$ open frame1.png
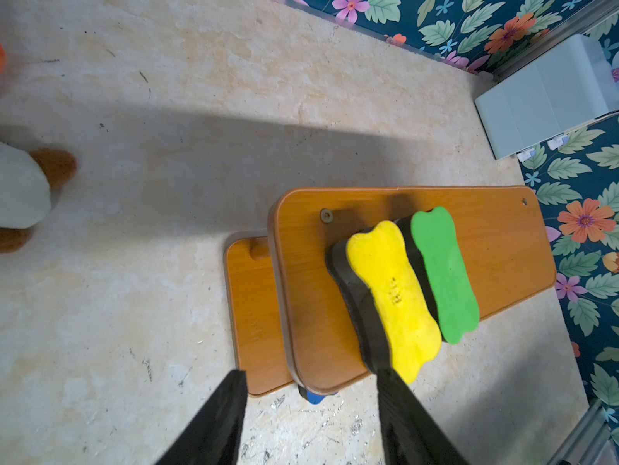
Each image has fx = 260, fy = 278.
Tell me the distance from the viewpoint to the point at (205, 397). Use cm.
22.4 centimeters

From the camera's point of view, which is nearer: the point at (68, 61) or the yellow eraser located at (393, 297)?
The yellow eraser located at (393, 297)

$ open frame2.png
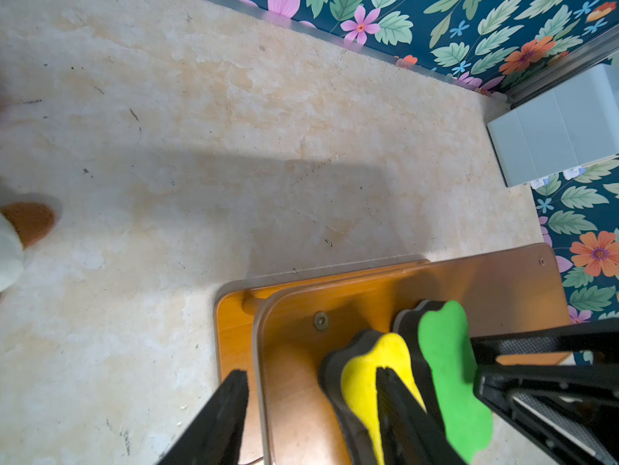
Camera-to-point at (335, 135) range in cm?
34.2 centimeters

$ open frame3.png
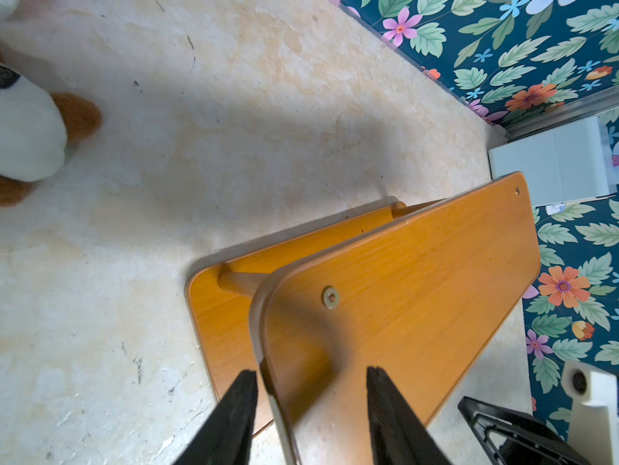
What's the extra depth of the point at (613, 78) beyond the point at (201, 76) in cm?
28.1 centimeters

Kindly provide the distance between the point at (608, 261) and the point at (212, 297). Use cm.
80.1 centimeters

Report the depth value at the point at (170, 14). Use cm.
22.4 centimeters

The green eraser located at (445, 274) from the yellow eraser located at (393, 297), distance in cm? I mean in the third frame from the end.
4.5 centimeters

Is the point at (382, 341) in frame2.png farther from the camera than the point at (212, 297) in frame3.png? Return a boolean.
False

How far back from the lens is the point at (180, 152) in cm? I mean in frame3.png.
21.6 centimeters

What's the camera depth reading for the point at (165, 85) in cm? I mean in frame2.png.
25.7 centimeters

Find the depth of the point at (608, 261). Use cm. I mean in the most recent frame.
54.3 centimeters

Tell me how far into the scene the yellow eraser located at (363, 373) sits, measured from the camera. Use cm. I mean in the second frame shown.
10.6 centimeters

